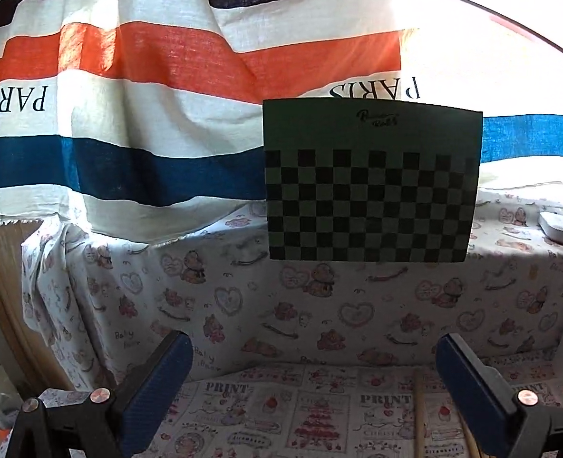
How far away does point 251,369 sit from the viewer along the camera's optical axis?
0.309 m

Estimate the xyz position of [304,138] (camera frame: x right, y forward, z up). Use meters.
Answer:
(0.016, 0.211, 0.068)

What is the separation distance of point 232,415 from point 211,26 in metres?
0.386

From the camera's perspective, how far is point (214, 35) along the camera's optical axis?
0.233 m

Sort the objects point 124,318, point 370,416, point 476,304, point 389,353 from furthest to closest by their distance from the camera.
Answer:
point 124,318
point 389,353
point 476,304
point 370,416

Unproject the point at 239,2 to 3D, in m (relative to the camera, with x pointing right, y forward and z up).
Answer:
(-0.055, 0.254, 0.254)

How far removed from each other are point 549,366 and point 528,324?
77 millimetres

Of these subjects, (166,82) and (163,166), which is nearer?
(166,82)

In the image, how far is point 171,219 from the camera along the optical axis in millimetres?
311

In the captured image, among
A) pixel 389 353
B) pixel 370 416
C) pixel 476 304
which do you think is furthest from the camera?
pixel 389 353

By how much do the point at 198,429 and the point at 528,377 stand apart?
0.381m

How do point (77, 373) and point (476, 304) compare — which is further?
point (77, 373)

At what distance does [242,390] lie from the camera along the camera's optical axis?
0.282m

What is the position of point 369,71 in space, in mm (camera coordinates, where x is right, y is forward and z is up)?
(103, 314, 198)

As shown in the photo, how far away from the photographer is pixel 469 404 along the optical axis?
6.3 centimetres

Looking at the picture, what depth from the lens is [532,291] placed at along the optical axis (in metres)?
0.232

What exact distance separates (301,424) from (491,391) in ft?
0.741

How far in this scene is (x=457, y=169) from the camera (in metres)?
0.196

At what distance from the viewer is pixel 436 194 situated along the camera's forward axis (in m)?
0.206

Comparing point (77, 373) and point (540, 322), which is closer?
point (540, 322)

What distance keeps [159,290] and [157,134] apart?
170 millimetres

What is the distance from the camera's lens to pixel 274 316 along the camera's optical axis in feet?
0.963

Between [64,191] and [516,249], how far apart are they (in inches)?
20.94
